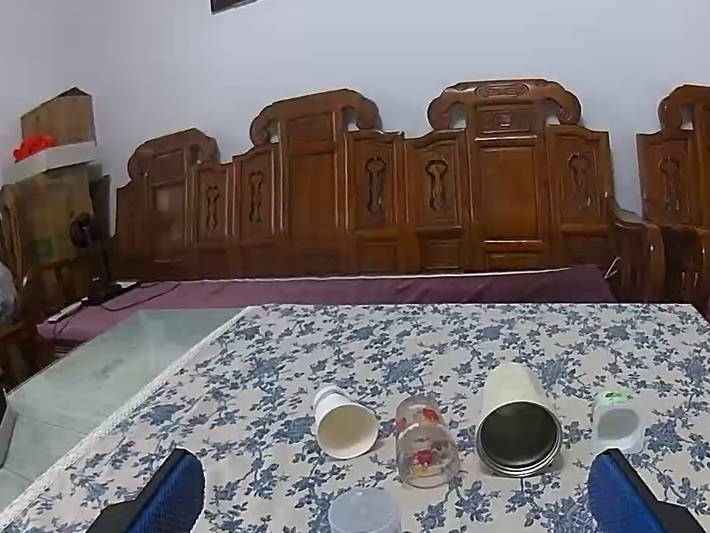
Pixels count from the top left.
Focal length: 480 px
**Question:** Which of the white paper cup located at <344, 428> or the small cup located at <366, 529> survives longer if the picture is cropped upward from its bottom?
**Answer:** the white paper cup

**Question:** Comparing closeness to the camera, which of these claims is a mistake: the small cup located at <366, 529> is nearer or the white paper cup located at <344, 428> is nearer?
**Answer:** the white paper cup is nearer

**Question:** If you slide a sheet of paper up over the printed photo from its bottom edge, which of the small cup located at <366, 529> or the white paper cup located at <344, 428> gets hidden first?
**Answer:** the small cup

